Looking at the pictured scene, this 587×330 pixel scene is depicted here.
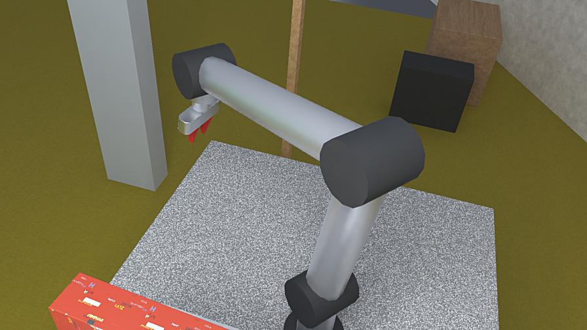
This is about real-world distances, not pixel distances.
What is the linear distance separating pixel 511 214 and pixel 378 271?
1.713 m

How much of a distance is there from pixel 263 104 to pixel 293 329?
1.758 ft

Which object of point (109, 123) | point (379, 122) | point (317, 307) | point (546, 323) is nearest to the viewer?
point (379, 122)

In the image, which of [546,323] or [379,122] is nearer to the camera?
[379,122]

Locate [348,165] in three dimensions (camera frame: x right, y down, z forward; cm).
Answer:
(7.8, 0.1, 68.3)

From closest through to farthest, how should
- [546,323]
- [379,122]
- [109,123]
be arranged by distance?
[379,122]
[546,323]
[109,123]

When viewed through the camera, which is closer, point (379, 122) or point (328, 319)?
point (379, 122)

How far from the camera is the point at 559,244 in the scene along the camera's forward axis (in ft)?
8.368

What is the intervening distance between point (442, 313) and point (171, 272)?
0.688m

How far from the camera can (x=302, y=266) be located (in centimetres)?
128.6

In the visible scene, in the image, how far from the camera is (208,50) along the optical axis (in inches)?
43.25

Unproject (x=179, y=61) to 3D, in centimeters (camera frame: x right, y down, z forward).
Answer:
(-25.3, -23.1, 108.1)

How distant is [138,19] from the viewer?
2059 mm

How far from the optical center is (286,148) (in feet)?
8.008

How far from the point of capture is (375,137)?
688 mm

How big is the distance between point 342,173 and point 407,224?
2.610 ft

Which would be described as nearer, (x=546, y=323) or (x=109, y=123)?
(x=546, y=323)

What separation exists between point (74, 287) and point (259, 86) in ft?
1.631

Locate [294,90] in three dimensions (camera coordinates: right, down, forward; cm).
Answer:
(0.4, -34.0, 222.7)

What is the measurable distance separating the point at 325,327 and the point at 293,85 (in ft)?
4.493

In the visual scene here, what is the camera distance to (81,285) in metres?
0.562

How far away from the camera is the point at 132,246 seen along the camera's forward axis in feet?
7.640

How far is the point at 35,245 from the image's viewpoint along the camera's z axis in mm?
2291
